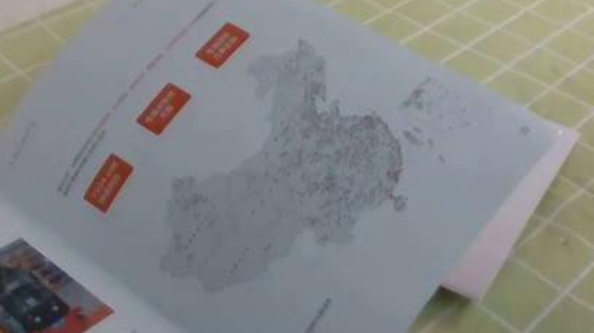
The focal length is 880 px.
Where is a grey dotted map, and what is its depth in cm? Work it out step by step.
Position in the image: (326, 167)
Endpoints: (168, 207), (378, 117)
Size in pixels = √((378 − 168)² + (207 − 117)²) = 228 px
True size ≈ 12.9 cm
Distance from the camera = focal length × true size / size in pixels = 880 × 12.9 / 228 = 49.8 cm
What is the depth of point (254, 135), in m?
0.50
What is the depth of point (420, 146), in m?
0.47
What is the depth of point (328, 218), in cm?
47.1
